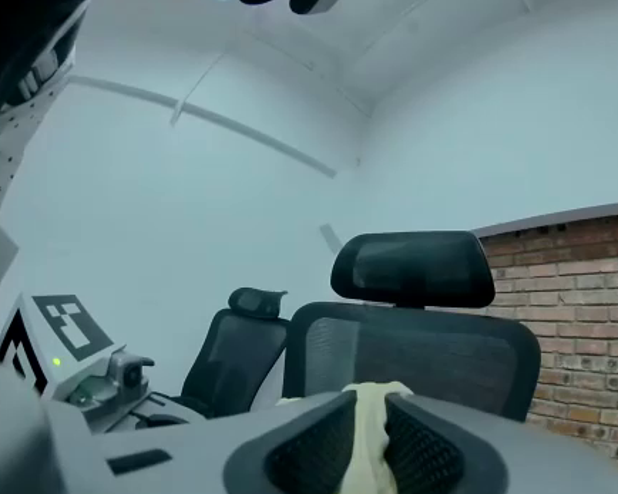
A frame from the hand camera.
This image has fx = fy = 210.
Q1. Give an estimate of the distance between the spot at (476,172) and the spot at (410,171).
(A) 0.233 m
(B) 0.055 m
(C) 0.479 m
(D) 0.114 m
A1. C

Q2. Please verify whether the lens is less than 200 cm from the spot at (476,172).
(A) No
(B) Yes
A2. B

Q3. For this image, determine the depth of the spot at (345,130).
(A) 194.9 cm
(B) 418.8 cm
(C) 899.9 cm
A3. A

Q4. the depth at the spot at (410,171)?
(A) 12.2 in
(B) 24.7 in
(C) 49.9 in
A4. C

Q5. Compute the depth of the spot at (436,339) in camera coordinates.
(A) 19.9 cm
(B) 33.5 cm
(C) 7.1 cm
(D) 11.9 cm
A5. B

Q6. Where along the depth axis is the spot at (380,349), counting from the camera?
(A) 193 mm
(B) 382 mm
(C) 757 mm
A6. B

